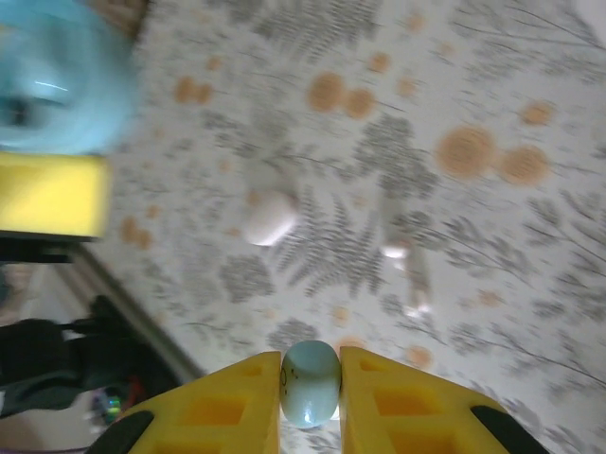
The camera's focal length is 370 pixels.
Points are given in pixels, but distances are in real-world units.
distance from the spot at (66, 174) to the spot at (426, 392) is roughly 116 mm
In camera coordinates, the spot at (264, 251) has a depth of 377 mm.
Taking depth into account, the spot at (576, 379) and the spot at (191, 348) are 356 mm apart.
